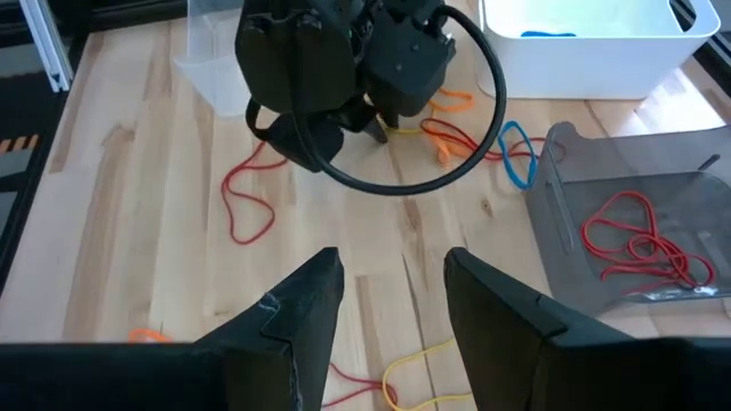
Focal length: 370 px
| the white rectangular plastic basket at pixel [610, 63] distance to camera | 34.2 cm. |
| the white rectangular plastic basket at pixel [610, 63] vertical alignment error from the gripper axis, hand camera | 5.6 cm up. |
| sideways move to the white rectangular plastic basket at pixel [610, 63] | 21.7 cm right. |
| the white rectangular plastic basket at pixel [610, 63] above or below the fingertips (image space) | Above. |
